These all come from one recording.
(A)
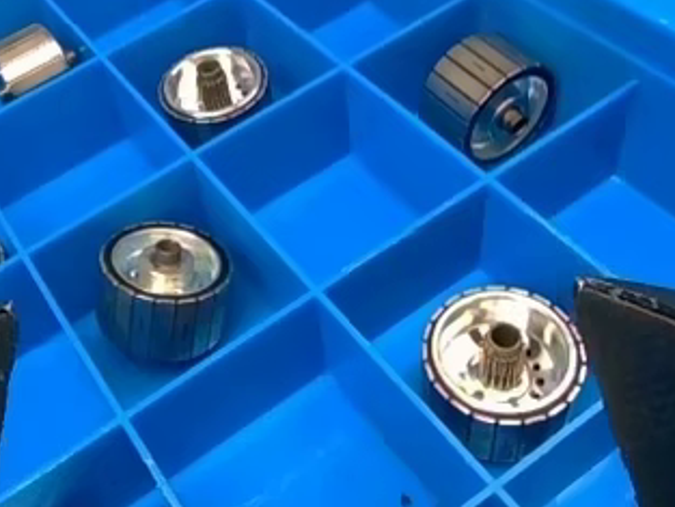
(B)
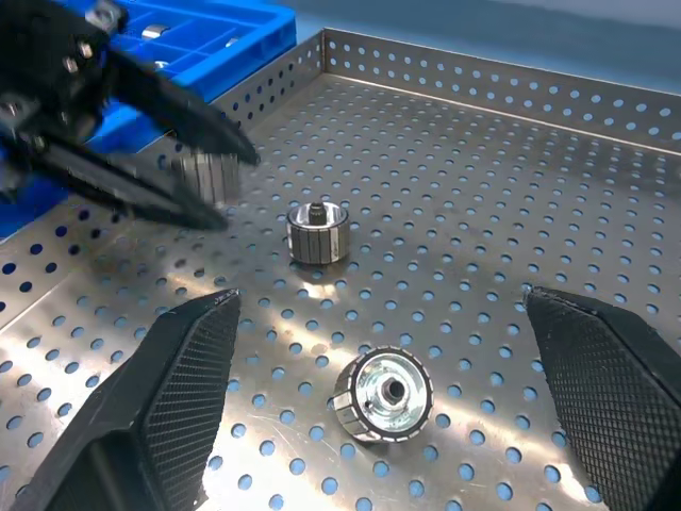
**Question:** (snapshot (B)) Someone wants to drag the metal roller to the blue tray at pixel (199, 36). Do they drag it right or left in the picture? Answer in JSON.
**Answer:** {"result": "left"}

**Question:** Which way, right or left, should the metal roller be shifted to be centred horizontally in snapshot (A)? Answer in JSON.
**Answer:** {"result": "right"}

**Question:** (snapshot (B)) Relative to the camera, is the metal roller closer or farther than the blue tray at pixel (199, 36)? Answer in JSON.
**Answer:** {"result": "closer"}

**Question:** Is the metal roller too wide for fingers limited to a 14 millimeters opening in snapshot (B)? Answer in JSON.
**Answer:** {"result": true}

